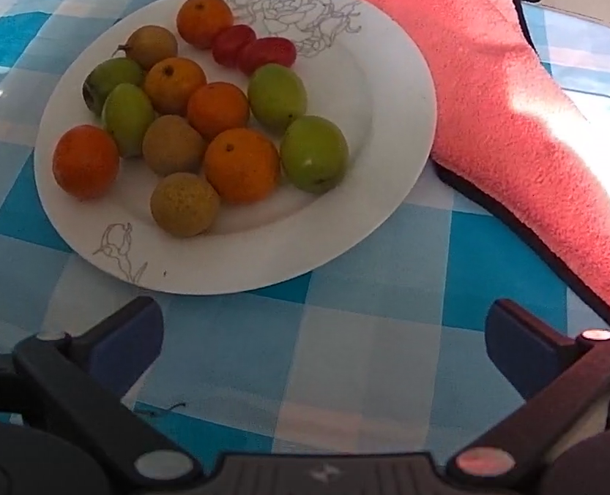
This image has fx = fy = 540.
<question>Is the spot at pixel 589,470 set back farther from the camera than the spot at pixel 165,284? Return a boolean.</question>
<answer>False</answer>
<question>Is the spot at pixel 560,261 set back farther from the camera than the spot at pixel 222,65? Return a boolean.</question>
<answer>False</answer>
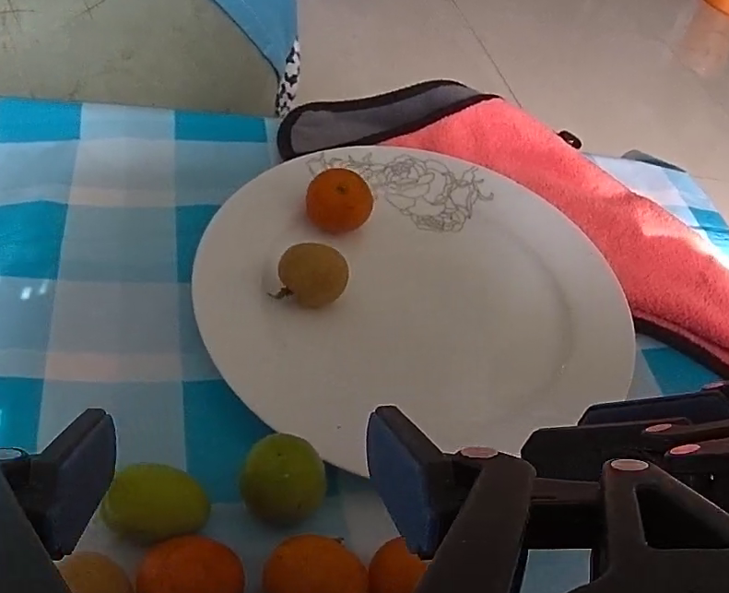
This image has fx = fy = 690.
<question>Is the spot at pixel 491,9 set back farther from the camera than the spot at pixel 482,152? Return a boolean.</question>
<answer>True</answer>
